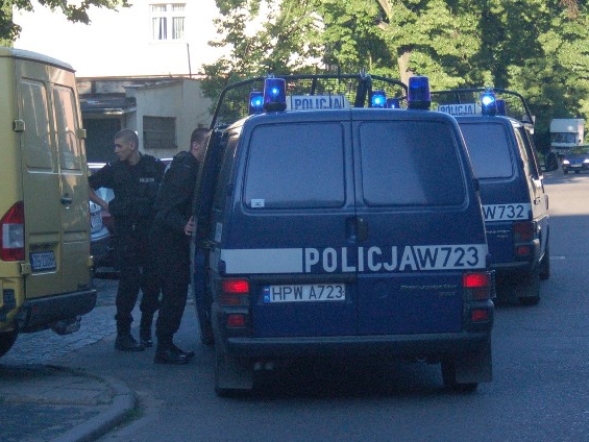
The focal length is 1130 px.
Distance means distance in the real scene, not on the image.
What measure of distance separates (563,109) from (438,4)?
1818 cm

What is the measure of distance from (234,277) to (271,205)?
530 mm

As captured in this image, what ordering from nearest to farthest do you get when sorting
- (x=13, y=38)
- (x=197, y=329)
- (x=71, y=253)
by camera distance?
(x=71, y=253) → (x=197, y=329) → (x=13, y=38)

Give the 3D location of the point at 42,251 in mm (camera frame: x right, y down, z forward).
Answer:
(-1881, 229, 8460)

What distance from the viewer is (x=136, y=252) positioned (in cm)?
1026

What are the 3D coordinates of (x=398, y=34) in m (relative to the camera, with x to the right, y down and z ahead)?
(3.45, -6.17, 37.54)

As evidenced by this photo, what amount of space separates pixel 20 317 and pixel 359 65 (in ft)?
101

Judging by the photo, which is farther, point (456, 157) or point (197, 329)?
point (197, 329)

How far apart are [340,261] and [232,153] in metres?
1.10

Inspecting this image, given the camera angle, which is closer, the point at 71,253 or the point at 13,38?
the point at 71,253

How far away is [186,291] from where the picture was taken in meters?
9.58

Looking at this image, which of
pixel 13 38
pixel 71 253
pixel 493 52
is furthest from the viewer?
pixel 493 52

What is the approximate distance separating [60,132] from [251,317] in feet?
8.50

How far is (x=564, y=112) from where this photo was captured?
5510 centimetres

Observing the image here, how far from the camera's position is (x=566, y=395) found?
25.7 feet

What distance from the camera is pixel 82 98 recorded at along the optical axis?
36765 millimetres

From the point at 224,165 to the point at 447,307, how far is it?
1994 millimetres

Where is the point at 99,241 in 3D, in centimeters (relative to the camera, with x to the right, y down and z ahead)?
(-261, 27, 1518)

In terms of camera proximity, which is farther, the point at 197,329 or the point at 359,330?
the point at 197,329

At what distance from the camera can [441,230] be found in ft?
24.3

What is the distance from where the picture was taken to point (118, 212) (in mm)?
10216

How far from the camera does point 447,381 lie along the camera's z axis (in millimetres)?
7952

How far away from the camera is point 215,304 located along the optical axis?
7.58m
